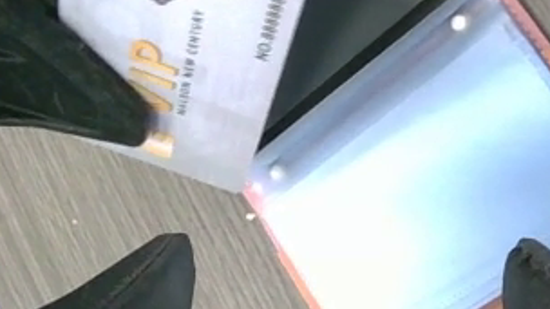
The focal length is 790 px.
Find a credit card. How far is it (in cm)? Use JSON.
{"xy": [178, 4], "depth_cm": 17.2}
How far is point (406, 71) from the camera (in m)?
0.21
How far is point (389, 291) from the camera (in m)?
0.22
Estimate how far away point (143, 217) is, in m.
0.27
